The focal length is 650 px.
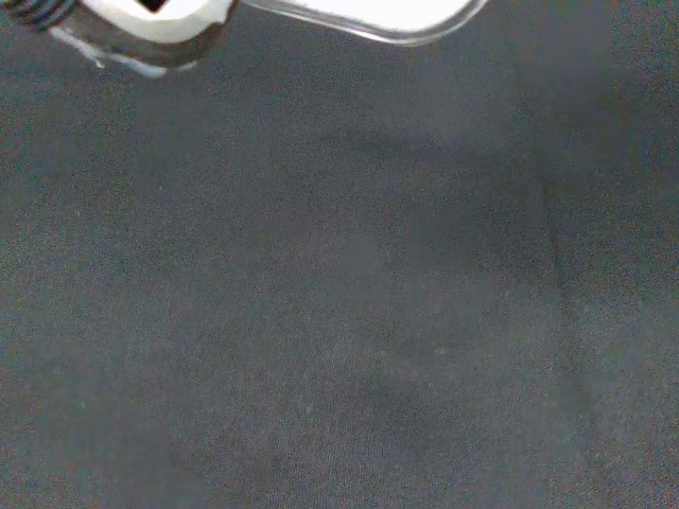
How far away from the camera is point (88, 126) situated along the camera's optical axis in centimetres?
28.7

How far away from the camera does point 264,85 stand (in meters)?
0.308

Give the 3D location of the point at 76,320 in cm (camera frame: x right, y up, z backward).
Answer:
(-8.7, -2.1, -21.3)

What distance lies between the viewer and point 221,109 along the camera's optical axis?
29.5 centimetres

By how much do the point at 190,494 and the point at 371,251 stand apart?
102 mm

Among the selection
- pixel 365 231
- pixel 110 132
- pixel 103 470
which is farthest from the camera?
pixel 110 132

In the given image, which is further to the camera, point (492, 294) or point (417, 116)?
point (417, 116)

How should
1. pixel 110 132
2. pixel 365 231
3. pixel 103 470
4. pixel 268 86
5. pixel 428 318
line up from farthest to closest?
pixel 268 86 > pixel 110 132 > pixel 365 231 > pixel 428 318 > pixel 103 470

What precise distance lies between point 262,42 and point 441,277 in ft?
0.589

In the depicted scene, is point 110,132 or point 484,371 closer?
point 484,371

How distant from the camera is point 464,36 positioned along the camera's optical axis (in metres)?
0.337

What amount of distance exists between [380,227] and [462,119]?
0.078 meters

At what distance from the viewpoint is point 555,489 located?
172 millimetres

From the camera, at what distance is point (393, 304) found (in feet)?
0.705

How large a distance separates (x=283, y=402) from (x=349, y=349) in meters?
0.027

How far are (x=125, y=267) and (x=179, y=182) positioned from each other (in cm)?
4.7

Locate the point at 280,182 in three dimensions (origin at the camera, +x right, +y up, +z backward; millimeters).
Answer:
(-25, 29, -259)

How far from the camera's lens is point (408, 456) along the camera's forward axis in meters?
0.179

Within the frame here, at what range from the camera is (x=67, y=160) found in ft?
0.890

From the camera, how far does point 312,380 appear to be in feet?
0.642

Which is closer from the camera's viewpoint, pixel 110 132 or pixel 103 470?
pixel 103 470

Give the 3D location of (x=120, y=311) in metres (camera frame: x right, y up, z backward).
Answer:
(-0.073, -0.018, -0.215)

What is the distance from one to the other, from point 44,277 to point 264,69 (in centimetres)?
15.0
